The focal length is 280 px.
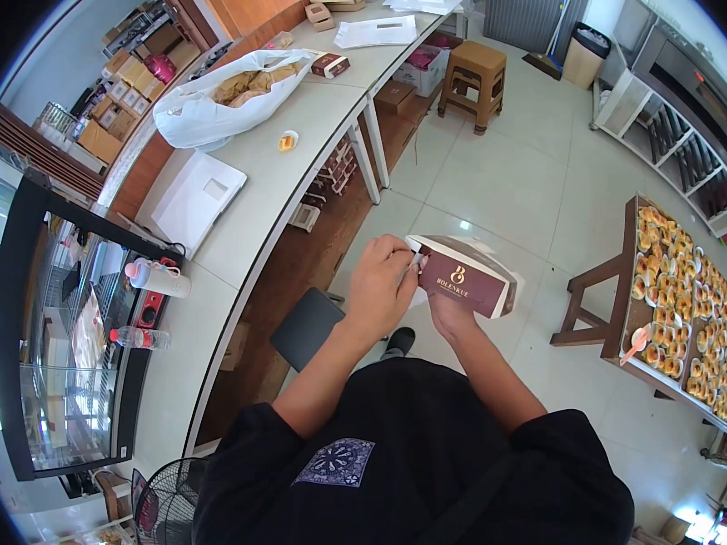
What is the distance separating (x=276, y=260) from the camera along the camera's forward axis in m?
1.667

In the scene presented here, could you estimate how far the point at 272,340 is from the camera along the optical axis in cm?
114.7

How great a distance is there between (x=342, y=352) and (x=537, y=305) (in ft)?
4.736

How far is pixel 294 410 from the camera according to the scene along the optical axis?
319 mm

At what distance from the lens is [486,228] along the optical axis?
5.010 feet

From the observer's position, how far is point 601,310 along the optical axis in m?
1.123

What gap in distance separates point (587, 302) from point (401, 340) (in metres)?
1.056

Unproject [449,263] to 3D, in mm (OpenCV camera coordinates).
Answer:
(103, -11, 327)

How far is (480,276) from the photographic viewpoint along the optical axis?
11.89 inches

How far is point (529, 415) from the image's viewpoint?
301 mm

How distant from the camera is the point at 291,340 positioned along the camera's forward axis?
1074mm

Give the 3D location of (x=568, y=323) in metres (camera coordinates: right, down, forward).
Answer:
(1.092, 0.252, 1.183)

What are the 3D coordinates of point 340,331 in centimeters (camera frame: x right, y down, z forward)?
(-2.8, 7.1, 33.0)

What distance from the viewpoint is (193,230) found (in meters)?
0.812

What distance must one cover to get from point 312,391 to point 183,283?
0.662 m

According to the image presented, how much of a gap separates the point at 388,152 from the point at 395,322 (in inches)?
64.66
